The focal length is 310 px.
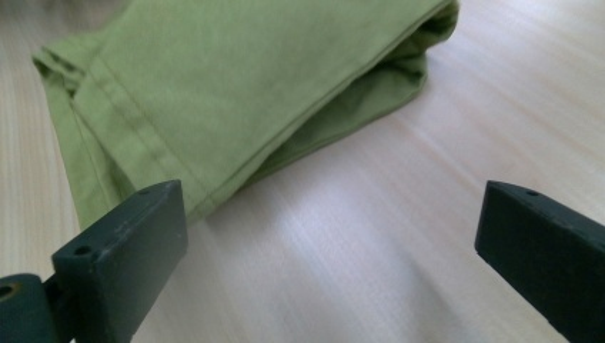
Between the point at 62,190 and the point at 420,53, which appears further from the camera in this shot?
the point at 420,53

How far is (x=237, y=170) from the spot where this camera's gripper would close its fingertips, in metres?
0.04

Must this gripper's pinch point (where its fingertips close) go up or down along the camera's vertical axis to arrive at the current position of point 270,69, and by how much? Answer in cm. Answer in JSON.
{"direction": "up", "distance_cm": 5.0}

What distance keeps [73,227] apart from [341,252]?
12.1 centimetres

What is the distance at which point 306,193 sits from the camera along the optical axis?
0.14 metres

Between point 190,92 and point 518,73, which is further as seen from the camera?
point 518,73

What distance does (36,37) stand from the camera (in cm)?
23.3

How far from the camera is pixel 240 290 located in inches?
4.77

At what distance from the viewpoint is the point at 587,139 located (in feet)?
0.52

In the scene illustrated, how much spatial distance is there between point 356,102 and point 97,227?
0.14 m

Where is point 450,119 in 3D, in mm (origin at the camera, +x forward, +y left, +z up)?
(168, -81, 28)

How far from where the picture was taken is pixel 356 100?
0.17 metres

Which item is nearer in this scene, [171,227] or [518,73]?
[171,227]

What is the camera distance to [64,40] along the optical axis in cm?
19.3

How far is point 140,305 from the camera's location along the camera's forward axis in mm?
67

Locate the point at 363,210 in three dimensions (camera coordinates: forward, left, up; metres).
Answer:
(0.139, -0.027, -0.018)

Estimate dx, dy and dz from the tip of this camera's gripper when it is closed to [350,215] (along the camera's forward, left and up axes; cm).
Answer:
(2.5, -1.3, -1.3)

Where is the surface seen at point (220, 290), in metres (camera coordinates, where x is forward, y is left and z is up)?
(0.121, 0.032, -0.047)

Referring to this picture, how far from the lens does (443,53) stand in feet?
0.66

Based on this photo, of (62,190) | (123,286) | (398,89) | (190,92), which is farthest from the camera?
(398,89)

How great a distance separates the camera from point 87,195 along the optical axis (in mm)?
146

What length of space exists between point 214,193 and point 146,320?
55 mm

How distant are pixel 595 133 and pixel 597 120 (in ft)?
0.04

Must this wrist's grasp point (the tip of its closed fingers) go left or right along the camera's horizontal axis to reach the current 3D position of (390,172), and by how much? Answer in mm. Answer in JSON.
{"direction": "right", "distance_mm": 34}

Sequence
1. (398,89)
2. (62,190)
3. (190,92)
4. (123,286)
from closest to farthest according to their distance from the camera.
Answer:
(123,286)
(190,92)
(62,190)
(398,89)

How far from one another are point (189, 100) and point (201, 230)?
5.6cm

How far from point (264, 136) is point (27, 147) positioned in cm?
14.2
